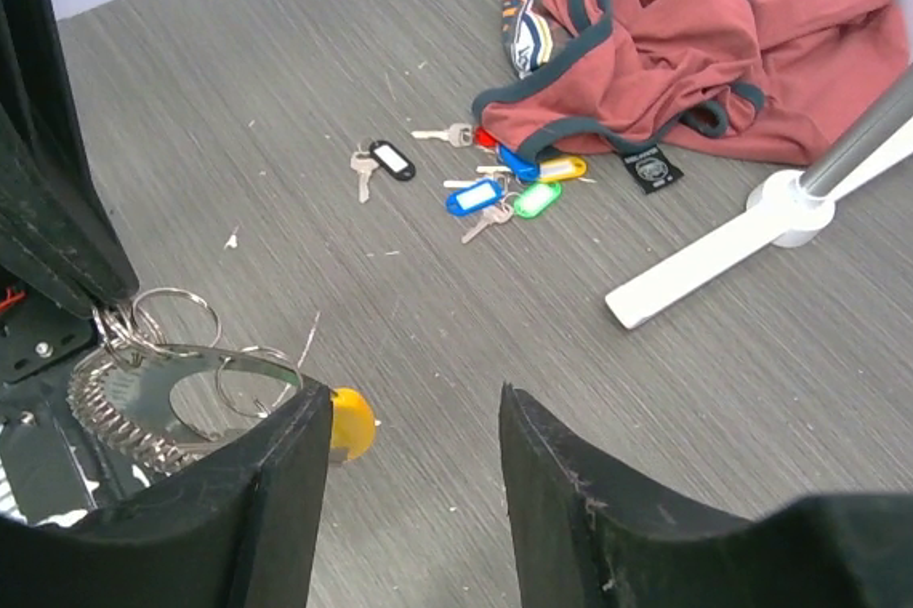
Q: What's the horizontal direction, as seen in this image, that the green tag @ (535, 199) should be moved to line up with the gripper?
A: left
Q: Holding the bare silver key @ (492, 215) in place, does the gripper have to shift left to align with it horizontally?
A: no
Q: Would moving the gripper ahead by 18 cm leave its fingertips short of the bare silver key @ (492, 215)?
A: yes
